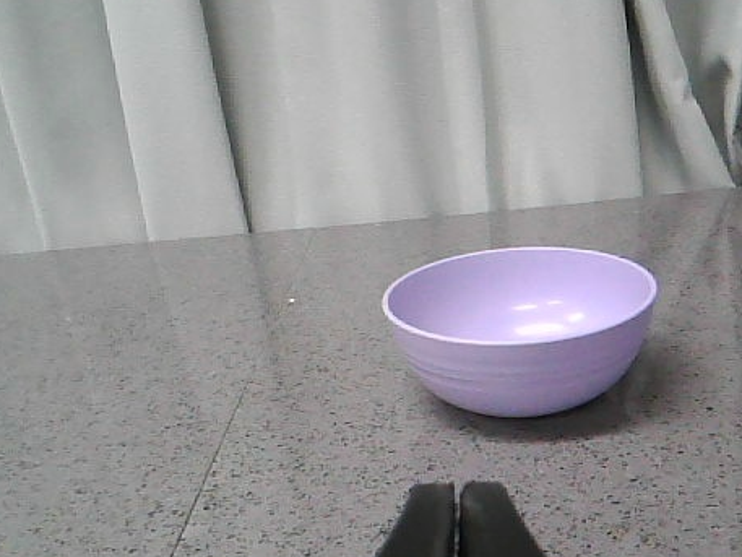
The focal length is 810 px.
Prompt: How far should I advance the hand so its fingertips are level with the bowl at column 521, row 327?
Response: 320 mm

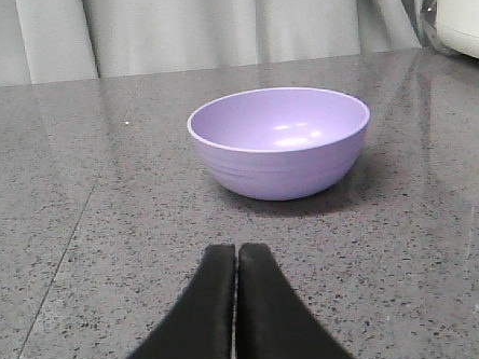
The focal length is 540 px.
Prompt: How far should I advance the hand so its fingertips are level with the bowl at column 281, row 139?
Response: 321 mm

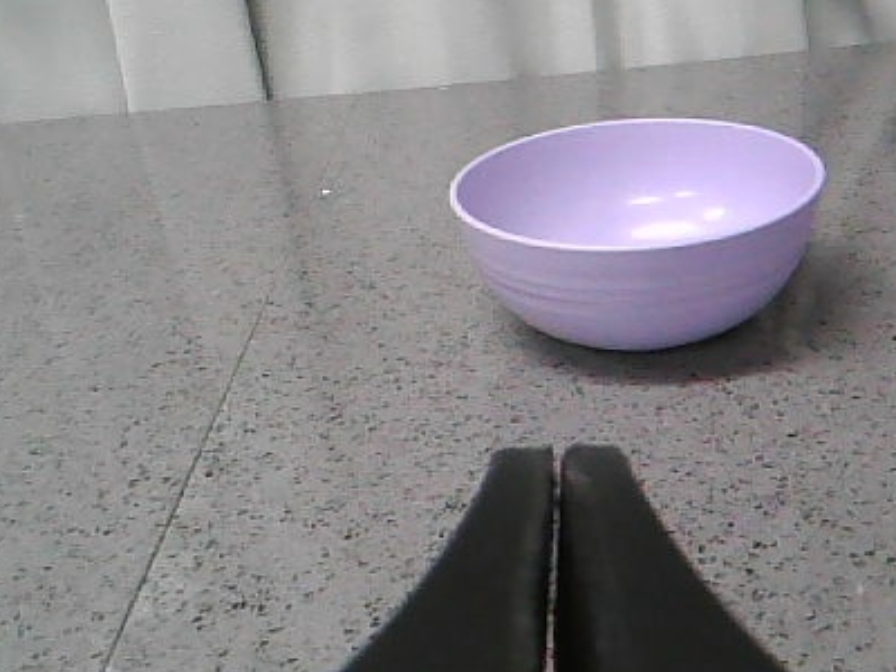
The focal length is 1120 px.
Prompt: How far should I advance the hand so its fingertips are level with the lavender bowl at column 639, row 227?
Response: 324 mm

